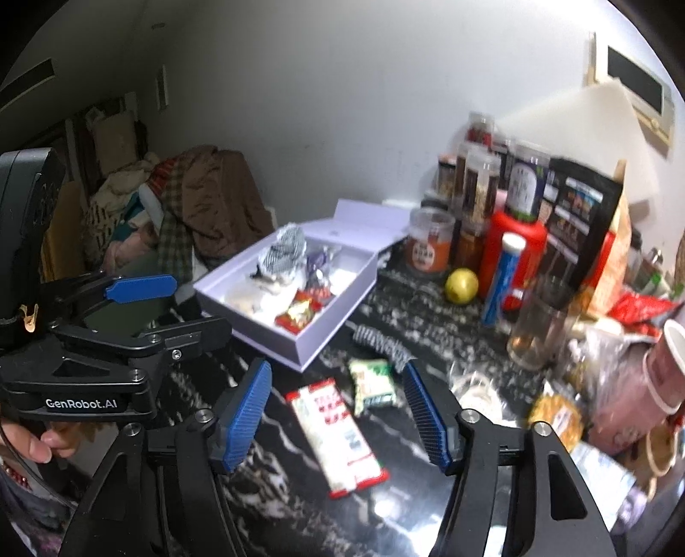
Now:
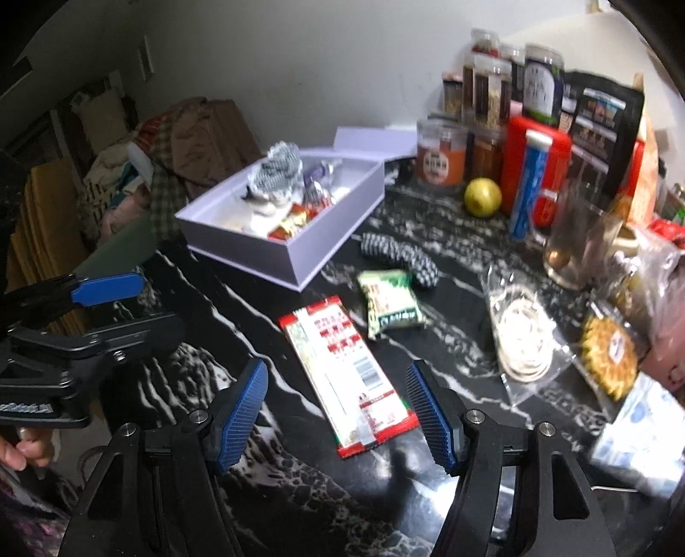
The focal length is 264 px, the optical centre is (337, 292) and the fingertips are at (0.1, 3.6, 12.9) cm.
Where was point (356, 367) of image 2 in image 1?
[345, 436]
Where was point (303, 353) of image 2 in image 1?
[305, 423]
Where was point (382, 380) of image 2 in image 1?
[363, 447]
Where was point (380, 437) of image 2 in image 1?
[360, 486]
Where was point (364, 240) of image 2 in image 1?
[356, 332]
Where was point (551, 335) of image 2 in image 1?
[501, 413]
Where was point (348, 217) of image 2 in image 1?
[344, 307]
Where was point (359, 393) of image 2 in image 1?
[346, 454]
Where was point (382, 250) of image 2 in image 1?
[370, 342]
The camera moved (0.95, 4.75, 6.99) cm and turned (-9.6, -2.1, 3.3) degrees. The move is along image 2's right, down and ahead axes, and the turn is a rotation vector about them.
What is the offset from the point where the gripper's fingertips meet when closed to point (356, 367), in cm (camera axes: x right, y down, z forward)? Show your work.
Same point in image 1: (345, 436)
Lens distortion: too large to triangulate
Estimated depth ≈ 19.3 cm
Right of the camera = (x - centre x) × depth / focal length = (356 - 337) × 19.3 / 264 = 1.4 cm
Down from the camera = (y - centre y) × depth / focal length = (367 - 292) × 19.3 / 264 = 5.5 cm
Offset = (right, down, depth) - fingertips = (1.4, 5.5, 19.3) - (0.1, 3.6, 12.9) = (1.3, 1.9, 6.4) cm
Between the fingers? no
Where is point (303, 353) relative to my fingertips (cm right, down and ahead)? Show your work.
Same point in image 1: (305, 423)
Lens distortion: too large to triangulate
Estimated depth ≈ 20.8 cm
Right of the camera ≈ -2.8 cm
Down from the camera ≈ 4.9 cm
Offset = (right, down, depth) - fingertips = (-2.8, 4.9, 20.8) - (0.1, 3.6, 12.9) = (-2.9, 1.3, 7.9) cm
Between the fingers? no
